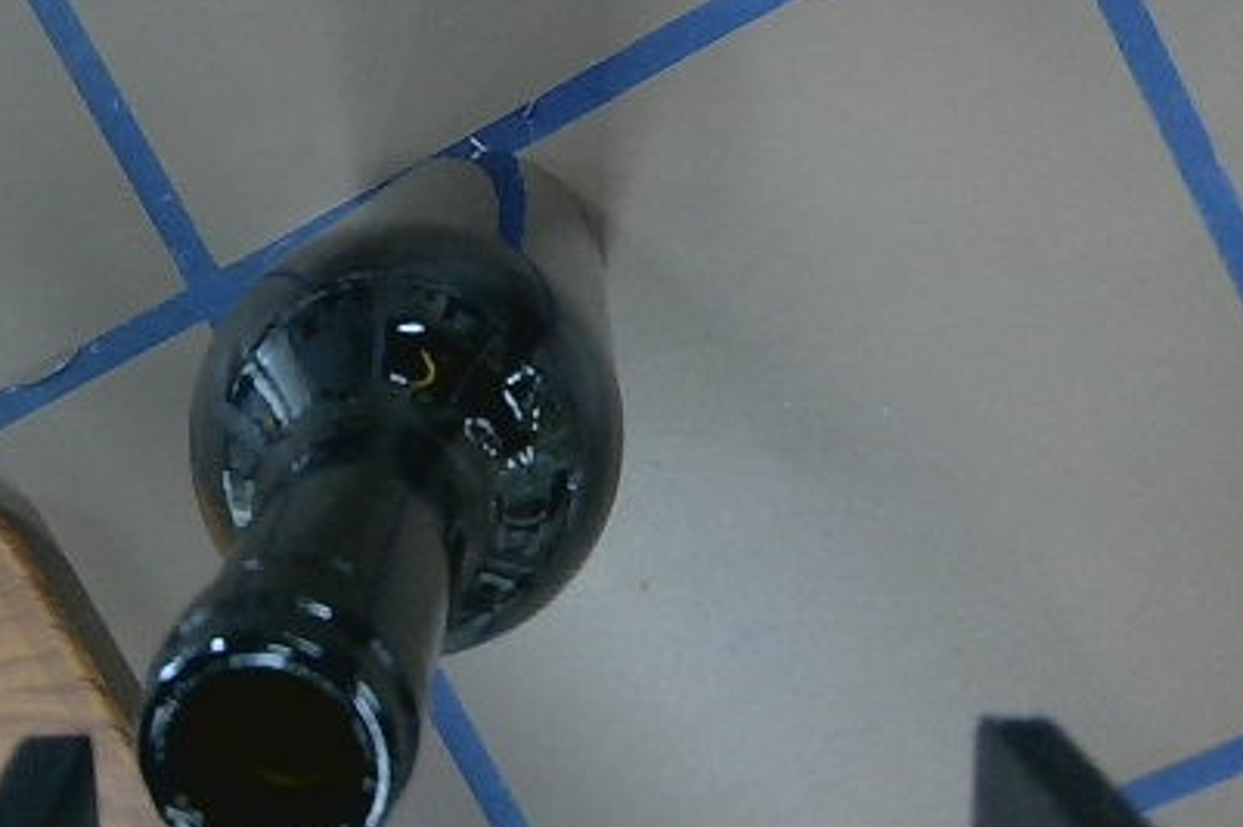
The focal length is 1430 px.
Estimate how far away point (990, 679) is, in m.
0.386
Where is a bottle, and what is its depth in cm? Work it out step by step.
Position in the image: (407, 391)
Edges: (200, 383), (516, 622)
Span in the image = sqrt((516 - 200)^2 + (622 - 383)^2) = 396 px
Physical span: about 6.4 cm
Depth = focal length * physical span / span in the image = 1430 * 6.4 / 396 = 23.1 cm
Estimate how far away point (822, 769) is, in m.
0.395
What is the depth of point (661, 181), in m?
0.374
